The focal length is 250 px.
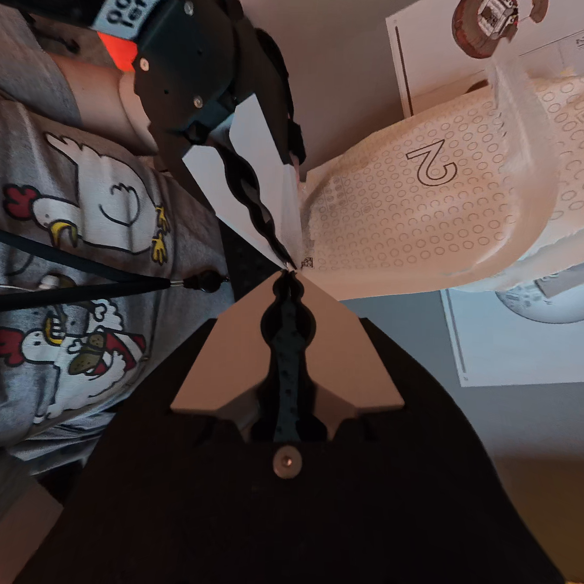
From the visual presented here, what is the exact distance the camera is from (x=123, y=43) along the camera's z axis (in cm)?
94.0

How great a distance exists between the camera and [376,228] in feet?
0.614

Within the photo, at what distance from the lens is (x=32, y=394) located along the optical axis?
0.747 feet

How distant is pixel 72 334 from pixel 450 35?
1.559ft

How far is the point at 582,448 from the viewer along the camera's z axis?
20.9 centimetres

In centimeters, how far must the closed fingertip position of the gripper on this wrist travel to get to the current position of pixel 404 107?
23.9

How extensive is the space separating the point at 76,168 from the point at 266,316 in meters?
0.302

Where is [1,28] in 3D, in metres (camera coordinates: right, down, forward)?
(-0.293, -0.265, 0.247)

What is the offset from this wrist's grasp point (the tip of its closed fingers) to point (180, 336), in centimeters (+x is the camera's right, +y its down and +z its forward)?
(-15.2, 7.5, 18.5)

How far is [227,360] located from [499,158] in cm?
21.4

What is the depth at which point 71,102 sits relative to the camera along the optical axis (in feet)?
0.957

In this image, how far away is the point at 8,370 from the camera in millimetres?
210

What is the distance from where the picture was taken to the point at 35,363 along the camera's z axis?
0.223m

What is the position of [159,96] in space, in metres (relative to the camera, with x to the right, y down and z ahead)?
(-0.081, -0.120, 0.150)

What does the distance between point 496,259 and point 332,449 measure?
15.9cm

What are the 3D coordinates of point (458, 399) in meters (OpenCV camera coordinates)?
(0.164, 0.106, 0.241)

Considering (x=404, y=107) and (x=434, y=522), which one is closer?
(x=434, y=522)

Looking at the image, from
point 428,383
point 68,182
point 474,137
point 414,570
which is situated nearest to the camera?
point 414,570

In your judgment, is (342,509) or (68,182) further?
(68,182)

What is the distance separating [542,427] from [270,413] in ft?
0.854

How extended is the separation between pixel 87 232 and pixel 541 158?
0.384 m

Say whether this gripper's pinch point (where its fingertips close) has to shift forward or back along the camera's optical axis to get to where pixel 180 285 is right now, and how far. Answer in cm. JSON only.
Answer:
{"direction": "forward", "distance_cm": 16.5}

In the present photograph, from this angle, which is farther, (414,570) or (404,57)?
(404,57)

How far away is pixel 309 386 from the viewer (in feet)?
0.232

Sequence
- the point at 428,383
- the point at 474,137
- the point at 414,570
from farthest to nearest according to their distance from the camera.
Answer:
the point at 474,137 > the point at 428,383 > the point at 414,570

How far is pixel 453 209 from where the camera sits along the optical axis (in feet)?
0.557

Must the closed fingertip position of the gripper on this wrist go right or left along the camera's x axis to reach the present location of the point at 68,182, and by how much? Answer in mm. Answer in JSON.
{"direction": "left", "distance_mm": 224}
